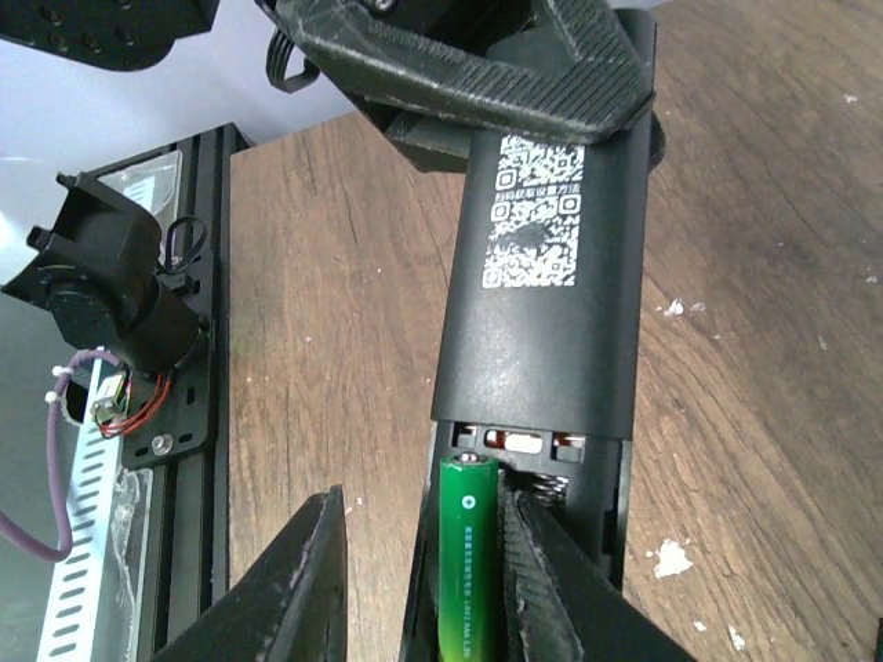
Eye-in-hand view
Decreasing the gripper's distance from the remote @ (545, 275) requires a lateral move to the right.
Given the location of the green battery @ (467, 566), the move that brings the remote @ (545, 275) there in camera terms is 0.015 meters to the left, 0.050 meters down and 0.012 meters back.
